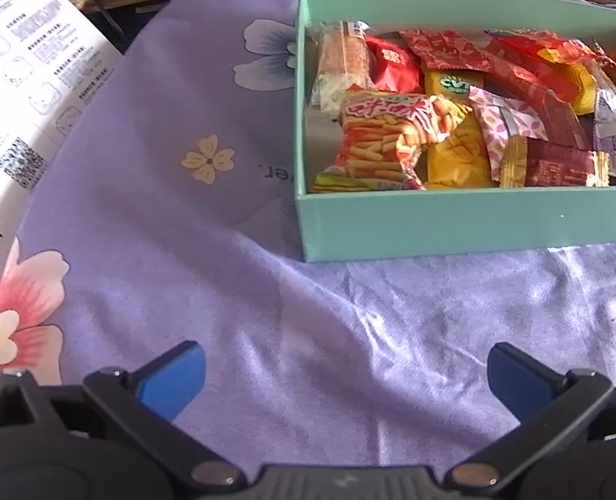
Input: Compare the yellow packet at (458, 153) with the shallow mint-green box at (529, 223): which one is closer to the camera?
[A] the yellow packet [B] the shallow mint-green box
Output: B
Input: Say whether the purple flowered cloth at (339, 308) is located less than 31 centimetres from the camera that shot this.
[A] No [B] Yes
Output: B
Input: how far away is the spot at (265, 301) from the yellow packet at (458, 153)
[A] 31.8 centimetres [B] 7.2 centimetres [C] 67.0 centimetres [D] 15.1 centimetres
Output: D
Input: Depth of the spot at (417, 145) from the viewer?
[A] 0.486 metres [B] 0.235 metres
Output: B
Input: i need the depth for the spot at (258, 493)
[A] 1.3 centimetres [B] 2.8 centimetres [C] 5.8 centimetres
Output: C
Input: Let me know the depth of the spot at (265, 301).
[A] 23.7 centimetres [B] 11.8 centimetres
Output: A
